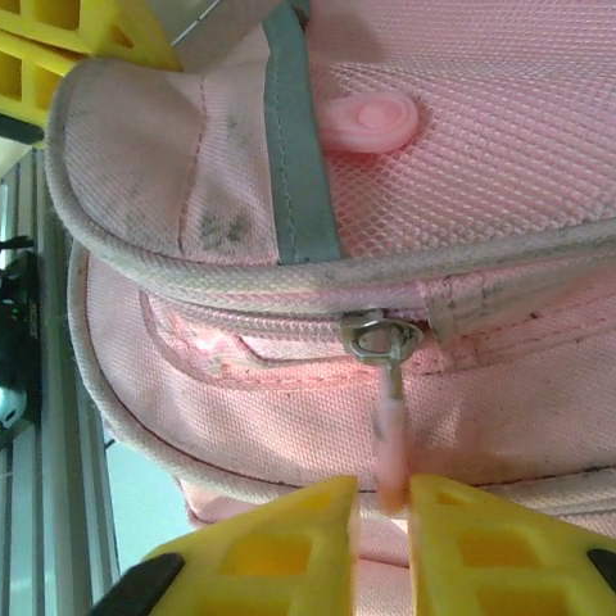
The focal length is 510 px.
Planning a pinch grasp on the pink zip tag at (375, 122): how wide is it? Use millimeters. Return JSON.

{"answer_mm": 18}

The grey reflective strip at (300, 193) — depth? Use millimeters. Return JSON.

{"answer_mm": 85}

